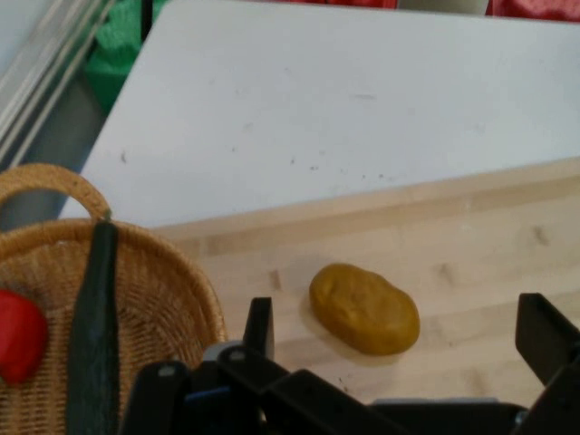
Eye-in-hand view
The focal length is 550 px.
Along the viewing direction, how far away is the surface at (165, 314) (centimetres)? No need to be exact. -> 47 centimeters
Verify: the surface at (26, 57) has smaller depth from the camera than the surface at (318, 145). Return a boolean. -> false
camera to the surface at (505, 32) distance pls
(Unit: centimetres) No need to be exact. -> 71 centimeters
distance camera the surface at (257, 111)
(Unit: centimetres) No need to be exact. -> 65 centimeters
